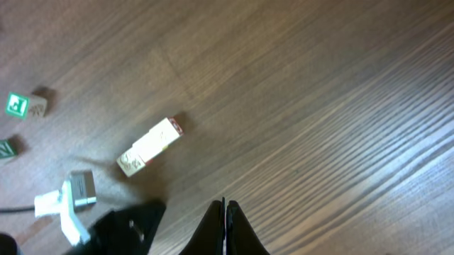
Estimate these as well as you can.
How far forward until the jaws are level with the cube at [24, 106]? 21.6 centimetres more.
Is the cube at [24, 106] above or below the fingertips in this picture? In the picture, the cube at [24, 106] is above the fingertips.
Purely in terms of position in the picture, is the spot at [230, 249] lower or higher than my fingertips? In the picture, the spot at [230, 249] appears lower than the fingertips.
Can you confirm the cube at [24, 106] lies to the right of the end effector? no
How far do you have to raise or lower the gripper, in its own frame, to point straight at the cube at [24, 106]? It's 3.1 centimetres down in the gripper's frame.
